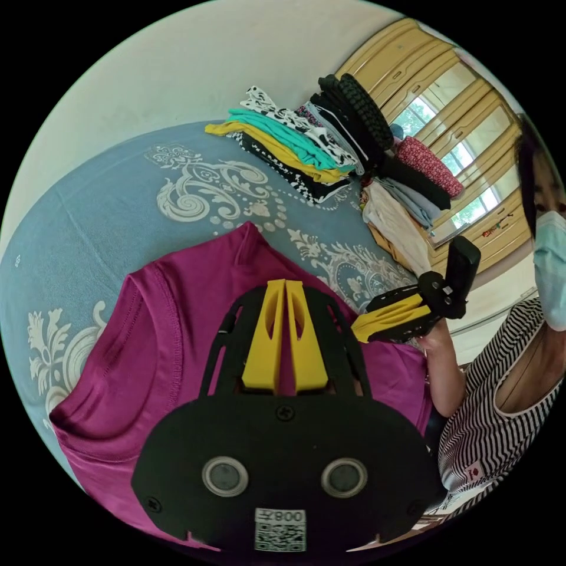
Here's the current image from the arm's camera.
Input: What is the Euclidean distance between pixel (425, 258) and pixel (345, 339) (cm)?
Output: about 68.5 cm
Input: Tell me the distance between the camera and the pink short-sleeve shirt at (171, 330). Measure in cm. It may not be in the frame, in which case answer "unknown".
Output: about 13.4 cm
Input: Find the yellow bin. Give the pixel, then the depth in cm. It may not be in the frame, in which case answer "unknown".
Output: unknown
